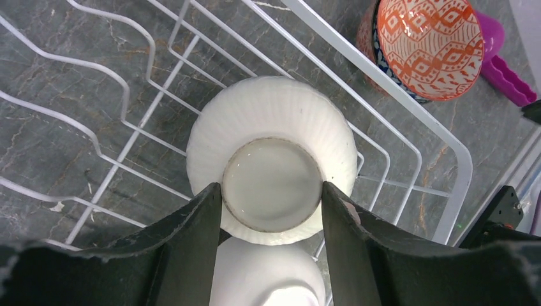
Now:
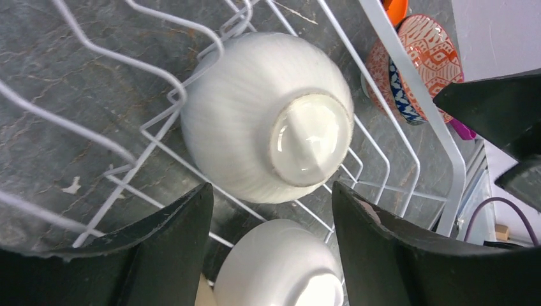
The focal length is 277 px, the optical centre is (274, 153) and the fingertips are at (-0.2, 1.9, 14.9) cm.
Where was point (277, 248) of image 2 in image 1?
[247, 256]
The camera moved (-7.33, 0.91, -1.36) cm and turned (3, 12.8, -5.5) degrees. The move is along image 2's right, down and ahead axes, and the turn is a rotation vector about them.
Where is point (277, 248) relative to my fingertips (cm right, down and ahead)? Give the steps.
Same point in image 1: (247, 256)
Lens distortion: small
With the camera's turn undone = (247, 256) rotated by (-3, -12.8, 5.5) degrees = (169, 273)
Shift in x = 169 − 277 = -108 px
Pixels from centre = 169 − 274 = -105 px
Depth = (focal length × move right − pixels from centre × move ahead) ÷ shift = (277 × (-7.33) − (-105) × (-1.36)) ÷ (-108) = (-2030.41 − 142.8) ÷ (-108) = -2173.21 ÷ (-108) = 20.1 cm
Right of the camera = (x − centre x) × depth ÷ focal length = (277 − 274) × 20.1 ÷ 277 = 0.2 cm
Down from the camera = (y − centre y) × depth ÷ focal length = (248 − 153) × 20.1 ÷ 277 = 6.9 cm
Offset = (right, down, depth) − fingertips = (0.2, 6.9, 20.1) − (-0.2, 1.9, 14.9) = (0.4, 5.0, 5.2) cm
Is that point where the fingertips would close? no
